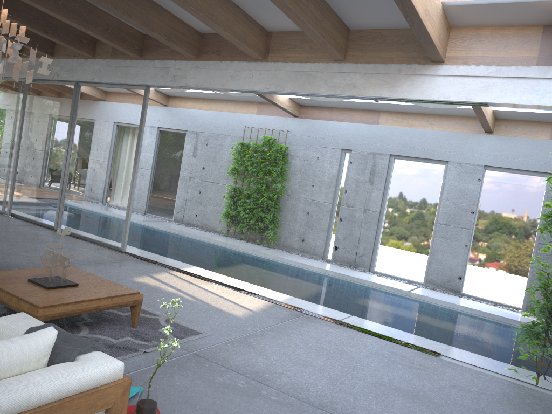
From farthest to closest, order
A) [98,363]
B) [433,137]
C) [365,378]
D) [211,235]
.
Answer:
[211,235]
[433,137]
[365,378]
[98,363]

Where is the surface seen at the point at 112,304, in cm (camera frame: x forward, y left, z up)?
(417, 142, -85)

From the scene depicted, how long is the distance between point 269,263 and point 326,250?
1.63 meters

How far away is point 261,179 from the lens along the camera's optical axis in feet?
37.4

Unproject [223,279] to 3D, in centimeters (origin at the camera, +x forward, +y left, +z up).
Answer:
(711, 78, -108)

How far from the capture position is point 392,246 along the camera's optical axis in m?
9.82

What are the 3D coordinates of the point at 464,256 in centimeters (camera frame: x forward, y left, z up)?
(900, -356, -94)

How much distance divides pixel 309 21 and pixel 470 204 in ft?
18.2

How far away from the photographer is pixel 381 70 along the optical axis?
5.52 meters

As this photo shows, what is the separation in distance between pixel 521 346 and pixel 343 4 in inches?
154

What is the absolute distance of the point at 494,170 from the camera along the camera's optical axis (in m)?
8.84

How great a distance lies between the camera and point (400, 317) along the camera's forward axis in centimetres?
687

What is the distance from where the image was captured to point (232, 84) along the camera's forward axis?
6.66 m

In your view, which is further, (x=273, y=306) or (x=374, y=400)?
(x=273, y=306)

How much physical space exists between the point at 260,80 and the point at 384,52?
172 cm

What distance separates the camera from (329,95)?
19.5 feet

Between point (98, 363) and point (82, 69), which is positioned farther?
point (82, 69)

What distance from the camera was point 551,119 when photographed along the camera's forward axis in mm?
8265

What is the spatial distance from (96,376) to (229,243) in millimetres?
8275

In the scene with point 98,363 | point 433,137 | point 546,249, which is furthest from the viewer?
point 433,137

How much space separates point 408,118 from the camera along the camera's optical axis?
32.0 feet

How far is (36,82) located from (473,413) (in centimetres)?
925

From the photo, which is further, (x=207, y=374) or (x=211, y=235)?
(x=211, y=235)
